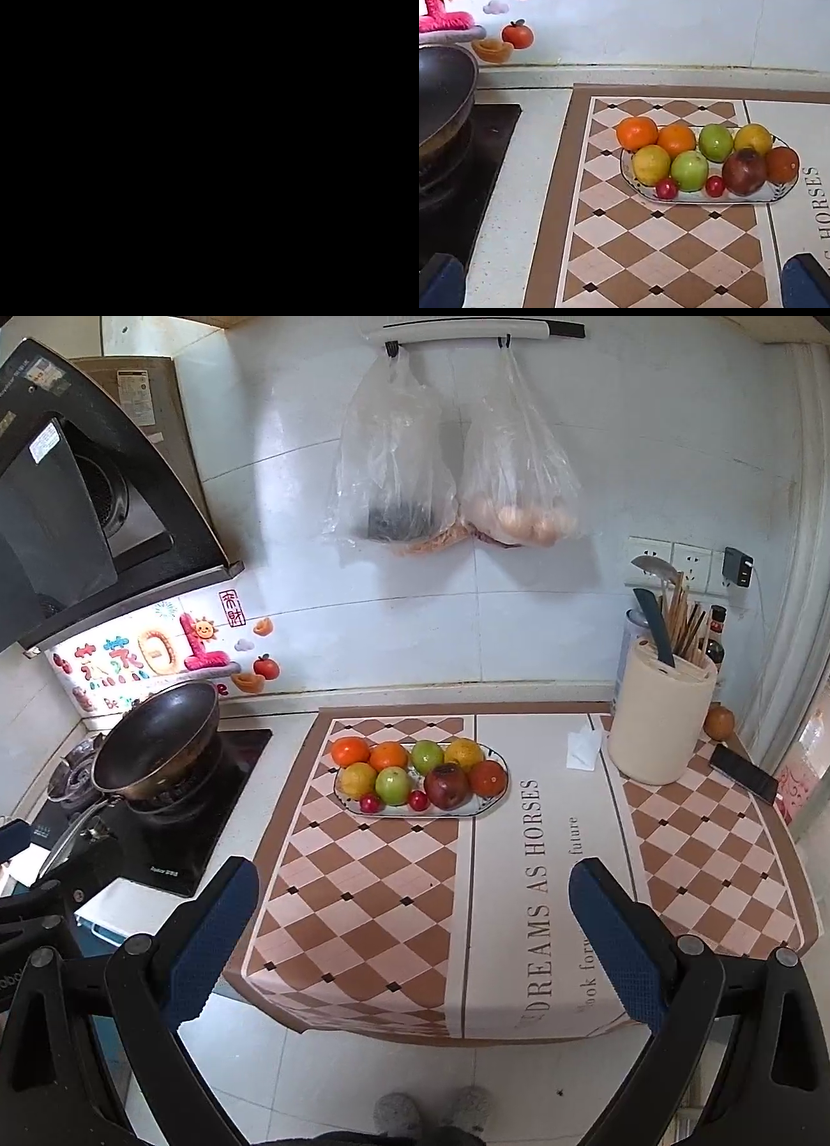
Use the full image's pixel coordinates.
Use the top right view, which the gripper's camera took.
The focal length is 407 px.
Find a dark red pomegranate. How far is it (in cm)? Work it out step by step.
Pixel: (745, 172)
Opposite edges: (744, 148), (744, 196)
Apparent span = 196 - 148 = 48 px
True span ≈ 6.8 cm
Depth = focal length × true span / apparent span = 407 × 6.8 / 48 = 57.7 cm
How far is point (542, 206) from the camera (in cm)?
59.2
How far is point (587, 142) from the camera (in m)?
0.69
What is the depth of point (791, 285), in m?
0.10
